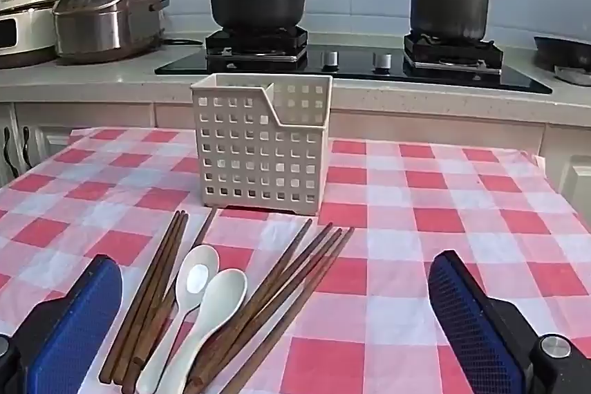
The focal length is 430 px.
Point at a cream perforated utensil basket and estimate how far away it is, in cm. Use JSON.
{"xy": [259, 125], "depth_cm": 45.6}
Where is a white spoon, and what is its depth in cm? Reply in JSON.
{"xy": [224, 294], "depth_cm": 33.6}
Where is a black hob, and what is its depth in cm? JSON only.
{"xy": [359, 69], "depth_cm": 82.8}
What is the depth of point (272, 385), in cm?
26.0
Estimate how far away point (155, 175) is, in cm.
59.9
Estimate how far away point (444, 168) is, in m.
0.614
